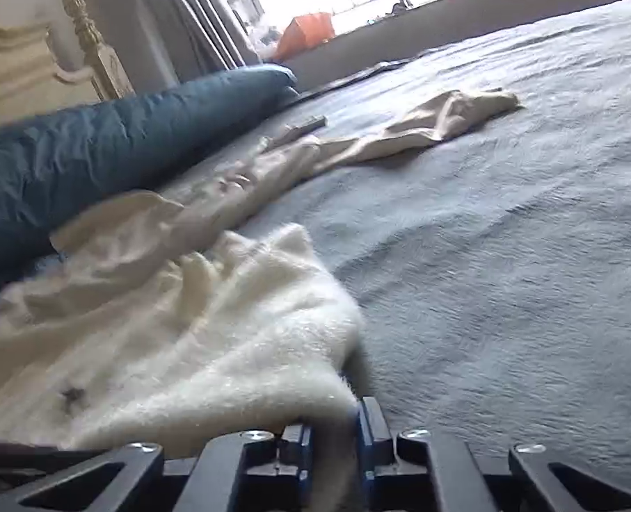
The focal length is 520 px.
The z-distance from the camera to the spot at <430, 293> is 267 mm.
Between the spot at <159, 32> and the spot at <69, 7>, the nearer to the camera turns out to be the spot at <69, 7>.
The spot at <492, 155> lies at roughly 409 mm from the camera.
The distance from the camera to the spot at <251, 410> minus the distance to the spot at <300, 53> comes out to -1974 mm.
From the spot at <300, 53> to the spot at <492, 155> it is 1896 mm.
